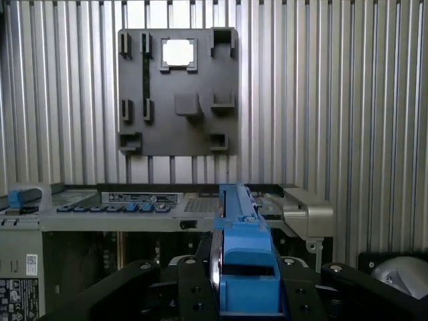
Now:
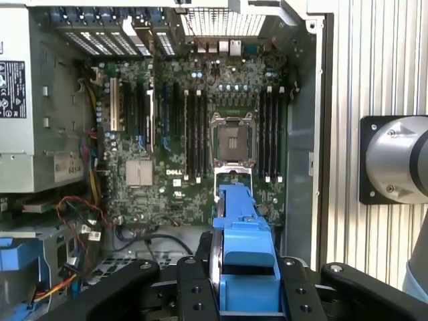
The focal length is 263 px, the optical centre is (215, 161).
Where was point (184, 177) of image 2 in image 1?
out of view
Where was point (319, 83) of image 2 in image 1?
hidden
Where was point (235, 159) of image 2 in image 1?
hidden
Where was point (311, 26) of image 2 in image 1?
[312, 245]
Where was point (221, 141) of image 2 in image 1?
hidden
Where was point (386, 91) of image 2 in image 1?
[384, 228]
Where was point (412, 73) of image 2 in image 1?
[409, 211]
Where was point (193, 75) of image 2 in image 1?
hidden
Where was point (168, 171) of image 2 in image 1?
hidden
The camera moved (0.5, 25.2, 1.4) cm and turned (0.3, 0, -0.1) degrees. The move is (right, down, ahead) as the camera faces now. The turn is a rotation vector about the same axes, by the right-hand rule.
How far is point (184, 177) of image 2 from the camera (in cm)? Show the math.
In image 1: out of view, so can't triangulate
Depth by eye ≈ 42.9 cm
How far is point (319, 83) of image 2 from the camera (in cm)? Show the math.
In image 1: hidden, so can't triangulate
Depth by eye ≈ 29.5 cm
